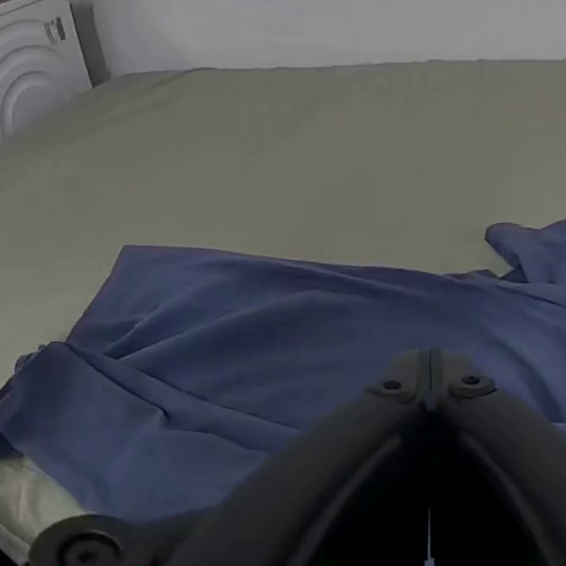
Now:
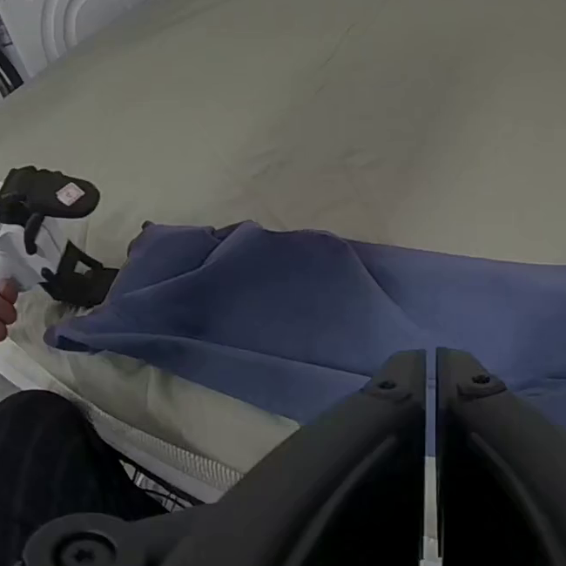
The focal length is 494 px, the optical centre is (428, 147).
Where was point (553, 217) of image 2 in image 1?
hidden
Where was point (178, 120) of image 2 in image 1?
[80, 238]
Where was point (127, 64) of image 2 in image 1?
[48, 167]
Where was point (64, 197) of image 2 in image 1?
moved
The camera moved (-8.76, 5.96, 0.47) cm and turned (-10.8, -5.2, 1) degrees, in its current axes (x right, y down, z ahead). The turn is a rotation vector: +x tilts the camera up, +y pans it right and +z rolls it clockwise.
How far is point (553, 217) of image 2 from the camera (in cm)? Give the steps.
Same point in image 1: hidden, so can't triangulate
Estimated depth ~ 41.0 cm
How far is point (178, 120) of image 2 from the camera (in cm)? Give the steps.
Same point in image 1: (80, 238)
Lens distortion: too large to triangulate
Estimated depth ~ 63.9 cm
